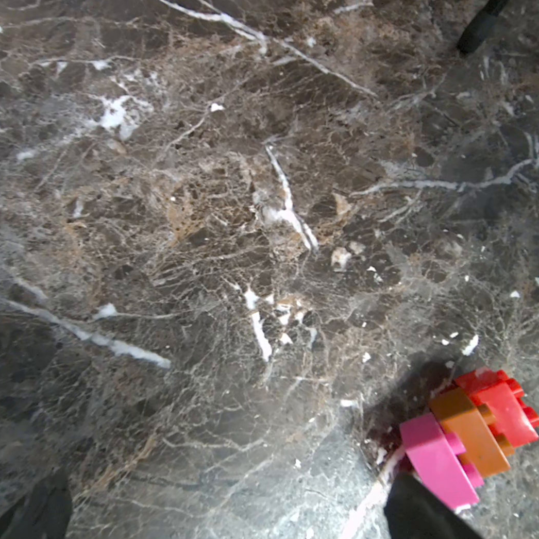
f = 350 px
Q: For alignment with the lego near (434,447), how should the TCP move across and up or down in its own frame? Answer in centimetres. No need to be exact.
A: right by 11 centimetres, down by 5 centimetres
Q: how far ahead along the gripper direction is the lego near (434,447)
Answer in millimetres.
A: ~59 millimetres
